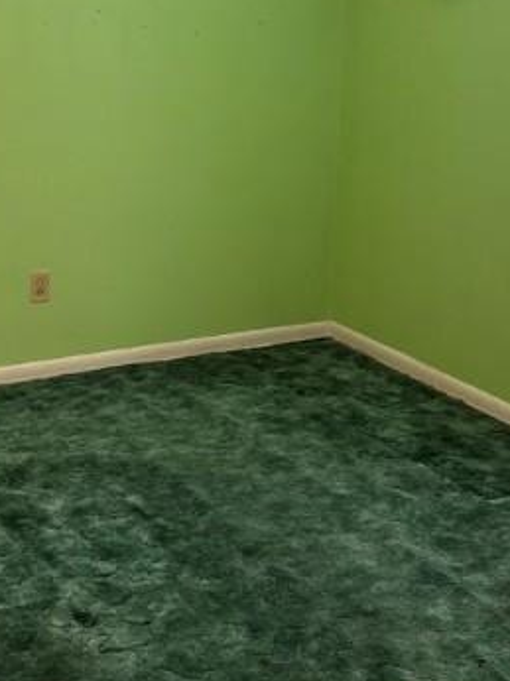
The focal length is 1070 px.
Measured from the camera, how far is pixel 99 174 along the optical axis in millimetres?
3913

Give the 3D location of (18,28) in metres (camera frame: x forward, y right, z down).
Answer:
(3.60, -0.82, -1.09)

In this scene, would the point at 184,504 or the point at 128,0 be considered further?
the point at 128,0

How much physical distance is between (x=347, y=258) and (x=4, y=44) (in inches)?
65.2

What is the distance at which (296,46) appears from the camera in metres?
4.18

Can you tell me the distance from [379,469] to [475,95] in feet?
4.37

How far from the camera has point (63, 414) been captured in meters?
3.68

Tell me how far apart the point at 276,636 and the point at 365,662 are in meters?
0.21

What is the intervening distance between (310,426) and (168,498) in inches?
28.4

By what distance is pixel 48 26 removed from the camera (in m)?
3.65

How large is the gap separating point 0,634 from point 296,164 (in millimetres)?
2422

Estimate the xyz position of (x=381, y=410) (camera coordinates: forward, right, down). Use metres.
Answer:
(3.84, 0.44, 0.24)

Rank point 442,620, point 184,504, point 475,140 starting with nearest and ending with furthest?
point 442,620 < point 184,504 < point 475,140

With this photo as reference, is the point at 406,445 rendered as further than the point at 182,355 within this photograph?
No

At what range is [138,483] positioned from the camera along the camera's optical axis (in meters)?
3.23

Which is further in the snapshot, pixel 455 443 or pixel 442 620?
pixel 455 443

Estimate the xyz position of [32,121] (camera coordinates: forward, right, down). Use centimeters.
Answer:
(372, -79, -78)

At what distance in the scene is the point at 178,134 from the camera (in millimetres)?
4031

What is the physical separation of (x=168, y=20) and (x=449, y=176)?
3.89ft

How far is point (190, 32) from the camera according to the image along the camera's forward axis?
3.94m

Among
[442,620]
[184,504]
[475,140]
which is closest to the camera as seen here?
[442,620]

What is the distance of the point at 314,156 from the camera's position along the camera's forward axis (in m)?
4.36

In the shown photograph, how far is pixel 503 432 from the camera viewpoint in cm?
368
